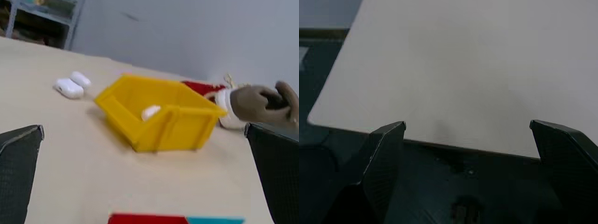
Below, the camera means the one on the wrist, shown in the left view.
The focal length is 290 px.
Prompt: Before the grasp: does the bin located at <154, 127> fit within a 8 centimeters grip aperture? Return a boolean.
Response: False

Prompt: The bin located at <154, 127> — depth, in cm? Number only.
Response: 41

